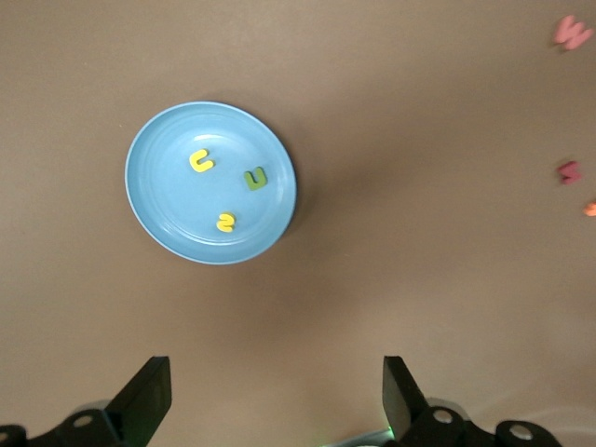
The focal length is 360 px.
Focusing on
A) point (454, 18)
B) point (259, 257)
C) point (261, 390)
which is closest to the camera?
point (454, 18)

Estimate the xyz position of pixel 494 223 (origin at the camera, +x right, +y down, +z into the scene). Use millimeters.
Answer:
(254, -6, 470)

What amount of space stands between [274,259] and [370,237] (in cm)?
13.0

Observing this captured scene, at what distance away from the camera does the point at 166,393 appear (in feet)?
0.478

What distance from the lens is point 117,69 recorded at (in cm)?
39.0

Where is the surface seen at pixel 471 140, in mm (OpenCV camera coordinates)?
(204, -104, 428)

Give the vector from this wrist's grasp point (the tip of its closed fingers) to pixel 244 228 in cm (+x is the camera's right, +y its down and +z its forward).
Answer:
(-6.1, -6.1, 29.3)

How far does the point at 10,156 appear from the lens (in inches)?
16.69

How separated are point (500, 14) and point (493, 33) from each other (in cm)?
1.8

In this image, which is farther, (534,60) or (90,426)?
(534,60)

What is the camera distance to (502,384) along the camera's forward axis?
0.582 meters

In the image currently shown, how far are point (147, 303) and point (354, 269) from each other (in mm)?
294

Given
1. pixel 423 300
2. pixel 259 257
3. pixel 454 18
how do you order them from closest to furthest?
pixel 454 18, pixel 259 257, pixel 423 300

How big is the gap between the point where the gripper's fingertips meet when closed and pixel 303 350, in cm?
40.1

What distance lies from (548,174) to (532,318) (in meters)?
0.221

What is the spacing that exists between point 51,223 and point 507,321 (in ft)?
2.121

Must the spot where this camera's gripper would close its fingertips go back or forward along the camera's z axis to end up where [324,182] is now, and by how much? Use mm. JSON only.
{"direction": "forward", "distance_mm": 280}

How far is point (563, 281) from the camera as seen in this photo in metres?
0.508

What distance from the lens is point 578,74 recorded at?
15.84 inches

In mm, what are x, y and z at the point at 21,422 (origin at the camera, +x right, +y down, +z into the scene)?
(-459, 320, 591)

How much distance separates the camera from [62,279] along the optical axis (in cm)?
49.0

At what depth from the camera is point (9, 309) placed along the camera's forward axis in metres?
0.506

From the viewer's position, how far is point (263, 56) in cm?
38.8

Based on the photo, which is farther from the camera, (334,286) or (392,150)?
(334,286)

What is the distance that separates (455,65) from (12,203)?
55.4 cm

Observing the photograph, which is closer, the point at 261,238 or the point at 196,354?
the point at 261,238

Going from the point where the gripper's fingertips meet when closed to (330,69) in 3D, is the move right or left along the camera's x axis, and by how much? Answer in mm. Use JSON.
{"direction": "right", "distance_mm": 42}
